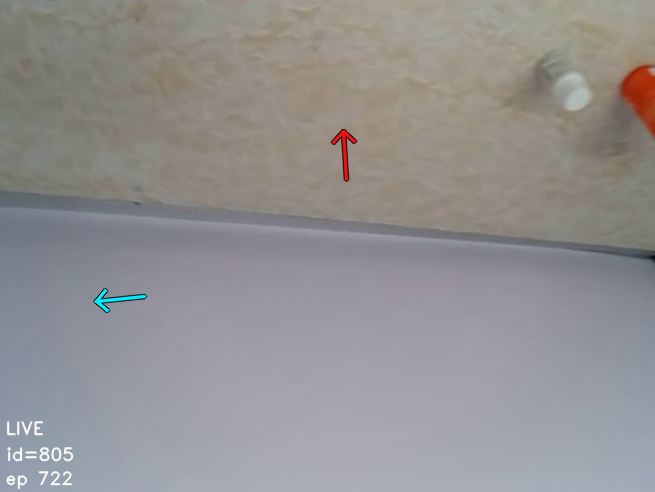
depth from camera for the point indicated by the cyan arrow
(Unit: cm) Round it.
56 cm

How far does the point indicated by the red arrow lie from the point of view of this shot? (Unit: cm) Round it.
58 cm

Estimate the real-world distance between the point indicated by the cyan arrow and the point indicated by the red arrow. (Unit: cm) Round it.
31 cm

